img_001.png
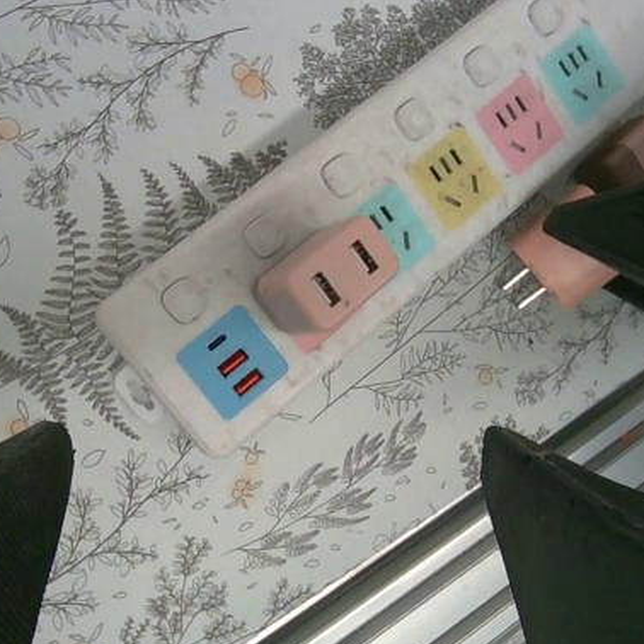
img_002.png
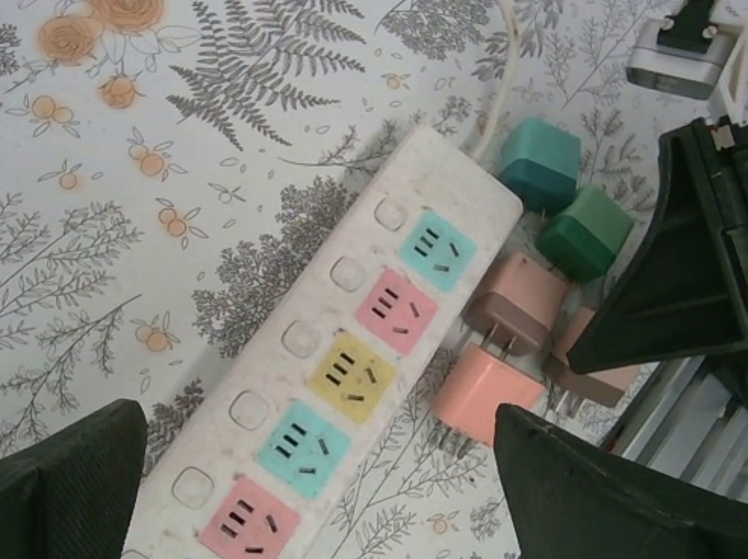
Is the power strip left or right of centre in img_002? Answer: left
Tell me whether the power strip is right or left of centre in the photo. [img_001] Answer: right
